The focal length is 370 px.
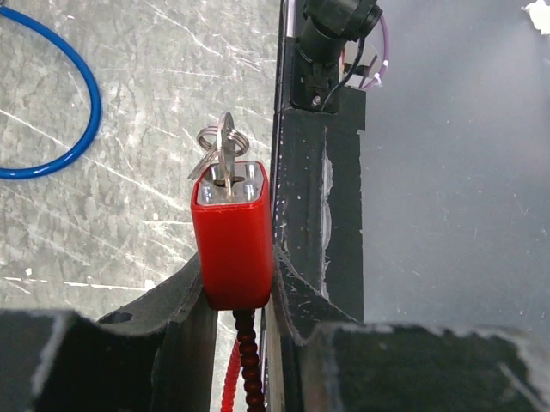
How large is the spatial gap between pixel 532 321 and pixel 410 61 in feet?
1.38

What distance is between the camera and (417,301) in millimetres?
482

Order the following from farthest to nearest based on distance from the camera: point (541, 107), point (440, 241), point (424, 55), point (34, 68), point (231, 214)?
1. point (541, 107)
2. point (424, 55)
3. point (440, 241)
4. point (34, 68)
5. point (231, 214)

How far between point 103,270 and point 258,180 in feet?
1.21

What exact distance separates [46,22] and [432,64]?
56.6cm

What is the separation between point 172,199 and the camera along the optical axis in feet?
1.45

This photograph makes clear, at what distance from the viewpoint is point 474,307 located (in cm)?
50.3

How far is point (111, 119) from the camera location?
0.45 meters

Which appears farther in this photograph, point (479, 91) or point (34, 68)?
point (479, 91)

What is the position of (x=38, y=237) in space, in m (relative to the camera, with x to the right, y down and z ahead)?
(-0.258, 0.034, 0.392)

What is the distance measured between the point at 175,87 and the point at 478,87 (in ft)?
1.60

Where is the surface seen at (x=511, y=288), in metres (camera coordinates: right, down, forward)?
(0.332, 0.116, 0.528)

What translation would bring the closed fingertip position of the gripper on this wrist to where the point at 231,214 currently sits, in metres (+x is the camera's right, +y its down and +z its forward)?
(0.002, -0.017, -0.065)

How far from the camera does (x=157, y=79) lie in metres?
0.48

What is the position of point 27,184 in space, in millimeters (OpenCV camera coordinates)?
(-278, -24, 403)

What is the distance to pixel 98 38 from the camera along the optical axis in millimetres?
473

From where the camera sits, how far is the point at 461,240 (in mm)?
527

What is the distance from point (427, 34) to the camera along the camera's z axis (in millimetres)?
623

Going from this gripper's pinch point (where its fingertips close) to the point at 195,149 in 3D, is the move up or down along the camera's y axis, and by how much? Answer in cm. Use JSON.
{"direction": "up", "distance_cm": 8.9}

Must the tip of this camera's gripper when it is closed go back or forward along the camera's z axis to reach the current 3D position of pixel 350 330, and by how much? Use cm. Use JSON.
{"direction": "back", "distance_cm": 11.5}

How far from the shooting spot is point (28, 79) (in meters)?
0.43

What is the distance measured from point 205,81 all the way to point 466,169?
40.2cm

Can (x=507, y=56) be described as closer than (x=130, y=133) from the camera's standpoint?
No

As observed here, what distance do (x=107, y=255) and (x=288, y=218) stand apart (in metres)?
0.22

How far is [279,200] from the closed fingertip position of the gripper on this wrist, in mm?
327

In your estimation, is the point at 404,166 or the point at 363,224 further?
the point at 404,166

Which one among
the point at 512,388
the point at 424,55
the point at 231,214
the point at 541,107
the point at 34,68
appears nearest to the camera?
the point at 512,388
